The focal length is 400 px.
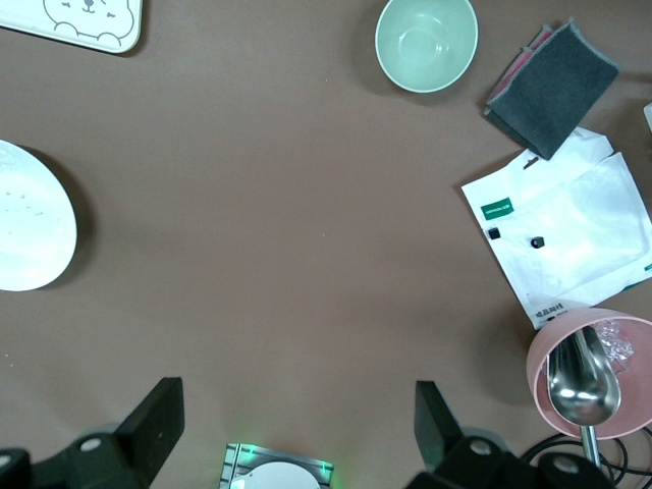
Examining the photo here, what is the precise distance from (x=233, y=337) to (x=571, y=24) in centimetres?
64.3

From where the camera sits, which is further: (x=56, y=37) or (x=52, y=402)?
(x=52, y=402)

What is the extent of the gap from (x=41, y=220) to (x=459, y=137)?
0.621m

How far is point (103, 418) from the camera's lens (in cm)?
69.1

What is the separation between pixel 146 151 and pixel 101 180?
8.4 centimetres

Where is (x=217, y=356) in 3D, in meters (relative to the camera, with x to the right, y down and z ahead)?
(-0.183, 0.181, 0.649)

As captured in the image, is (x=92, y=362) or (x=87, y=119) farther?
(x=92, y=362)

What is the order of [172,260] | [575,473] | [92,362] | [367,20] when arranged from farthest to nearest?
1. [92,362]
2. [172,260]
3. [367,20]
4. [575,473]

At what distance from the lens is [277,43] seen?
1.687 ft

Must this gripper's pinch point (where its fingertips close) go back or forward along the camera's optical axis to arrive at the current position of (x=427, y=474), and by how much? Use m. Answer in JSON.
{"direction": "back", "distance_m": 0.076}

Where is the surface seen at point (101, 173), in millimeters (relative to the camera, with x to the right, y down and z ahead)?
(-331, -106, 570)

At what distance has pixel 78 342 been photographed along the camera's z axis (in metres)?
0.650

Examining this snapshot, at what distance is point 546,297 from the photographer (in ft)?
1.965

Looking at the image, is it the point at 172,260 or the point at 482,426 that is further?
the point at 482,426

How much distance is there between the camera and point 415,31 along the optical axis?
494mm

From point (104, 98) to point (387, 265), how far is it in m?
0.465

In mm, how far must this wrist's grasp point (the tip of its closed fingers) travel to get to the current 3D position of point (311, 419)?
569

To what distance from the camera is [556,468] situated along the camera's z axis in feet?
0.311

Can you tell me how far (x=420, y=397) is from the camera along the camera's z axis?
0.139m

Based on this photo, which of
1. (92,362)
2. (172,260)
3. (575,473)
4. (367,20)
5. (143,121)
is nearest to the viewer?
(575,473)

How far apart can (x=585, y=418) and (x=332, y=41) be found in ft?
2.065

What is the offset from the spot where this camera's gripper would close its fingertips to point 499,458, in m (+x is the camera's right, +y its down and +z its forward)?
(0.055, -0.005, -0.063)

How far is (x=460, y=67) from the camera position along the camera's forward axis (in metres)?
0.478

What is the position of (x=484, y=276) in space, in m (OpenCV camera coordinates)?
(0.236, 0.046, 0.597)

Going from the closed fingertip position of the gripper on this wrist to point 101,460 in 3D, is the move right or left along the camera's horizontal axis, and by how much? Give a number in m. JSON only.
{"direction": "left", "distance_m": 0.046}

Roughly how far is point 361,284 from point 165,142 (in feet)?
1.154

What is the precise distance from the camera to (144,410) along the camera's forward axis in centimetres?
12.3
